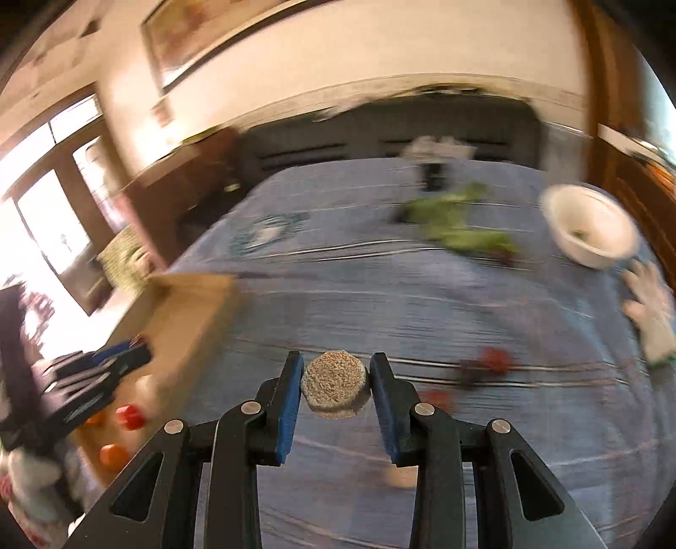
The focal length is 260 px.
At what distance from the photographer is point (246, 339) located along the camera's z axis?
0.276m

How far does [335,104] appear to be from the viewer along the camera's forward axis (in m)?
1.143

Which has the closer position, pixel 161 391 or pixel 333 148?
pixel 161 391

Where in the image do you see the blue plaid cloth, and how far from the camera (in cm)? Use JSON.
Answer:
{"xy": [423, 304], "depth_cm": 24.9}

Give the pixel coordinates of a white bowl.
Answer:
(590, 235)

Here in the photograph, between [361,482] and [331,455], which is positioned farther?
[331,455]

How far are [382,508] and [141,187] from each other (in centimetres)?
164.6

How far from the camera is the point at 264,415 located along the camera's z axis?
0.244 feet

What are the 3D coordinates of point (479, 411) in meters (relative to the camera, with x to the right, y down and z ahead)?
(0.115, 0.094, 0.165)

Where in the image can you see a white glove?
(651, 313)

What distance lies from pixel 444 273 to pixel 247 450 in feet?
0.843

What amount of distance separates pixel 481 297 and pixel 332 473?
0.212 meters

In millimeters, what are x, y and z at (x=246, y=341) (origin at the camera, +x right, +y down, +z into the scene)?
(-98, 56, 274)

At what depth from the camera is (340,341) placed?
0.247 m

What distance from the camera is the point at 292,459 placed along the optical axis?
0.174m

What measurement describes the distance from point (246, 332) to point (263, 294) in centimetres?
5.9

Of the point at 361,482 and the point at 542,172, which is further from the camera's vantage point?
the point at 542,172

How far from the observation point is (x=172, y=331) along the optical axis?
1.017 feet

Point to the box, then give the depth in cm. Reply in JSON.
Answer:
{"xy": [186, 313], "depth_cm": 33.0}

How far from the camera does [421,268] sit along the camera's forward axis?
28.1cm

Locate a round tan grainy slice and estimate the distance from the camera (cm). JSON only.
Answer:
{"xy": [335, 382], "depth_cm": 10.3}

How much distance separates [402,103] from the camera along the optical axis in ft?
3.192
